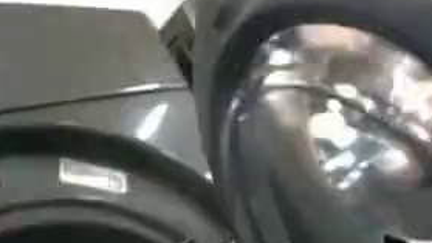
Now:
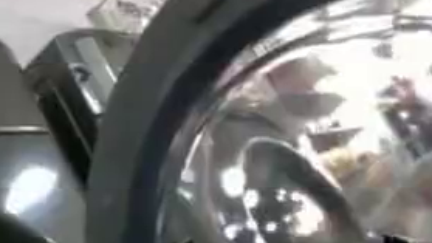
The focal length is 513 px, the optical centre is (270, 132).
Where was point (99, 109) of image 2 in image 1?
hidden
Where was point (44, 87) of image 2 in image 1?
[176, 45]
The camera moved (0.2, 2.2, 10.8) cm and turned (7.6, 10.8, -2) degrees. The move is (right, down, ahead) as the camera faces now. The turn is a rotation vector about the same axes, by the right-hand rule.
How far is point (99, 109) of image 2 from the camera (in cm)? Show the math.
Same point in image 1: hidden, so can't triangulate
Estimated depth ≈ 67.0 cm
